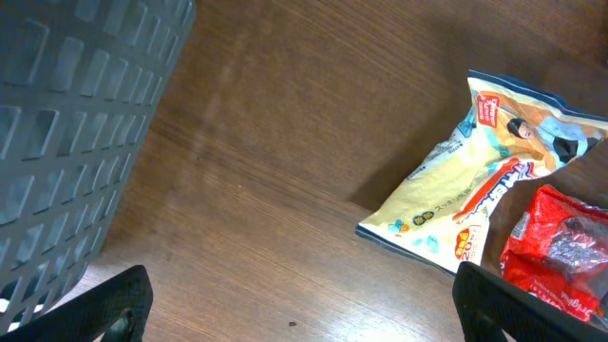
Distance the end effector must still advance to draw level with the cream snack bag at <522, 134> in millimetres? Just the number.
154
Which side would I find the cream snack bag at <522, 134> on relative to my fingers, left or right?
right
